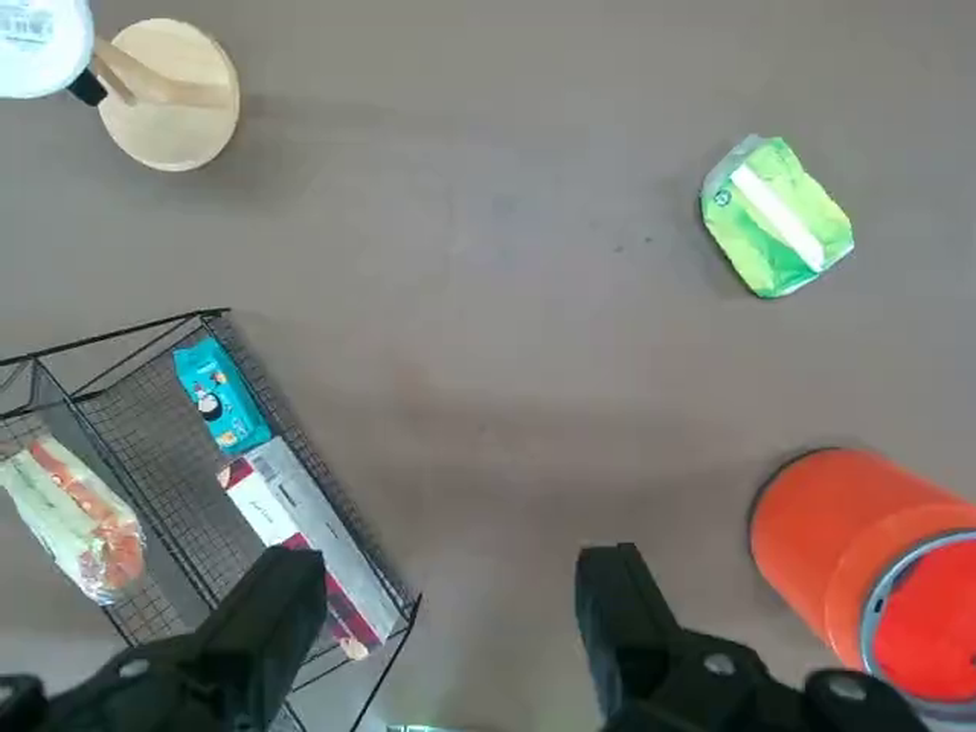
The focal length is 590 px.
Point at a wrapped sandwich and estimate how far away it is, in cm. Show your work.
Location: (69, 520)
Endpoints: (25, 446), (134, 589)
Size in the image = sqrt((134 - 25)^2 + (589 - 446)^2) = 180 px
Physical size ≈ 15.5 cm
Distance = focal length * physical size / size in the image = 590 * 15.5 / 180 = 50.8 cm
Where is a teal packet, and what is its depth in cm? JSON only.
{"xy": [214, 398], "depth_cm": 61.2}
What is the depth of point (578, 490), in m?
0.661
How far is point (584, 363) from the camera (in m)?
0.641
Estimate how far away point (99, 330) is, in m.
0.660
